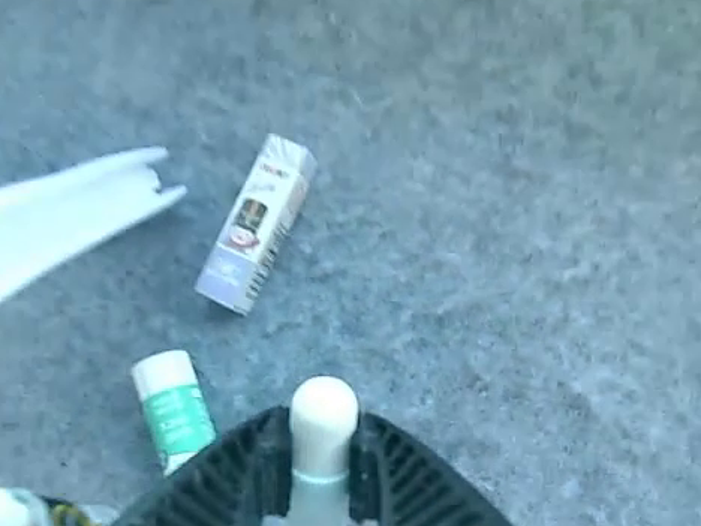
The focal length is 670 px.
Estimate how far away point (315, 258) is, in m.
0.242
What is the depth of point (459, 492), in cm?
10.4
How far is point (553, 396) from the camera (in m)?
0.218
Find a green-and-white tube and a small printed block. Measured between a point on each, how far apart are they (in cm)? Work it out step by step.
Green-and-white tube: at (173, 408), depth ≈ 22.2 cm
Small printed block: at (255, 221), depth ≈ 23.5 cm
Difference in the image plane ≈ 6.8 cm
Depth difference = 23.5 - 22.2 = 1.3 cm
Total distance = √(difference in the image plane² + depth difference²) = √(6.8² + 1.3²) = 6.9 cm
